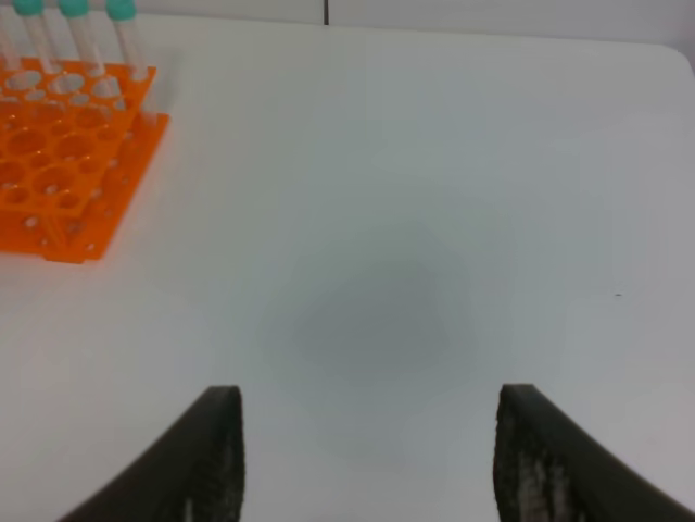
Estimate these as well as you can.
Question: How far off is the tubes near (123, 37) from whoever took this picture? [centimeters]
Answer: 47.9 centimeters.

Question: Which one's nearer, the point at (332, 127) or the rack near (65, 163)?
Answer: The rack near (65, 163) is nearer.

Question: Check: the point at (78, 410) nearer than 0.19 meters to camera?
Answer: no

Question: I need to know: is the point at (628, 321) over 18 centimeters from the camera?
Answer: yes

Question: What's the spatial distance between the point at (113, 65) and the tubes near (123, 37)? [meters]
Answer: 0.038 meters

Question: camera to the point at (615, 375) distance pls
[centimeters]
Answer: Depth: 40.1 centimeters.

